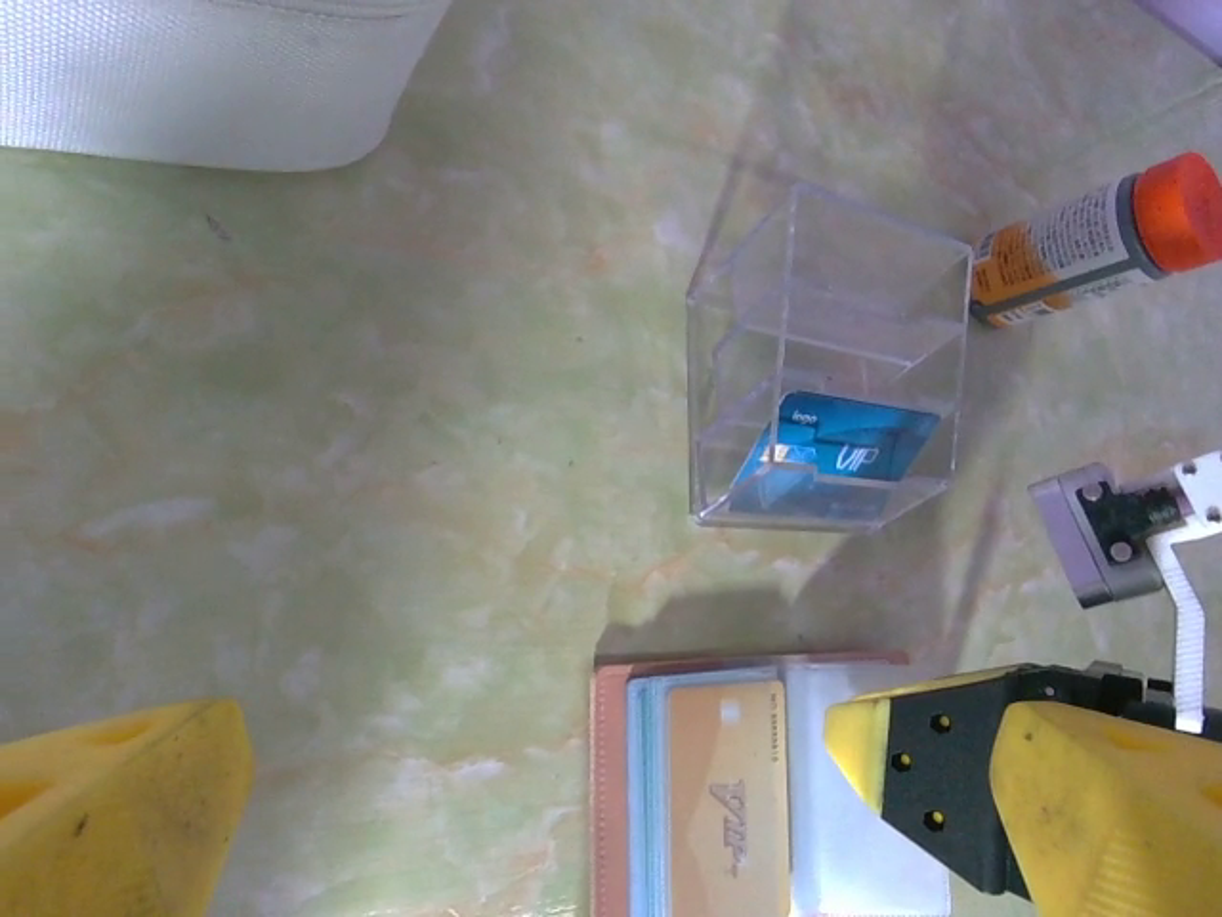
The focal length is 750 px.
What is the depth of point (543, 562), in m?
0.26
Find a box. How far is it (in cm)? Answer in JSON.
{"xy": [191, 79], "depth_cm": 18.3}
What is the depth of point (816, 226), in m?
0.28
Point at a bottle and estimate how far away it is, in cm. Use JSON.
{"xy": [1089, 230], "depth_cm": 35.6}
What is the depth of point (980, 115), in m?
0.46
